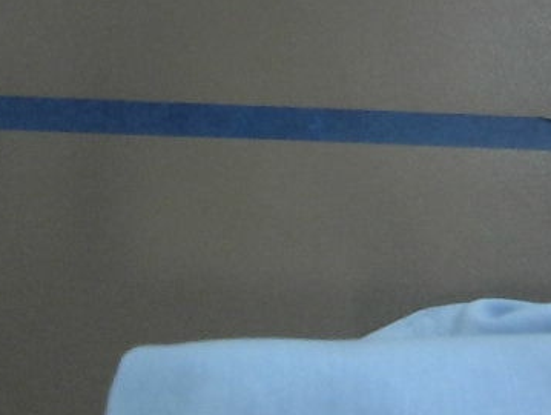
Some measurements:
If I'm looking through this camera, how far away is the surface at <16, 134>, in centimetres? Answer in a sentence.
Looking through the camera, the surface at <16, 134> is about 20.1 cm away.

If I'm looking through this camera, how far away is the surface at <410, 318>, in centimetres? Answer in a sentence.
Looking through the camera, the surface at <410, 318> is about 17.5 cm away.

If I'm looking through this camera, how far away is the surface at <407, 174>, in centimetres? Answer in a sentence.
Looking through the camera, the surface at <407, 174> is about 19.1 cm away.

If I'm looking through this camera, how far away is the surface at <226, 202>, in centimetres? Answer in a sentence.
Looking through the camera, the surface at <226, 202> is about 19.1 cm away.

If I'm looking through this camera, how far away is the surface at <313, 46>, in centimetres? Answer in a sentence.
Looking through the camera, the surface at <313, 46> is about 20.5 cm away.

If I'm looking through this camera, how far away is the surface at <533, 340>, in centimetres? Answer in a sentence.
Looking through the camera, the surface at <533, 340> is about 15.3 cm away.

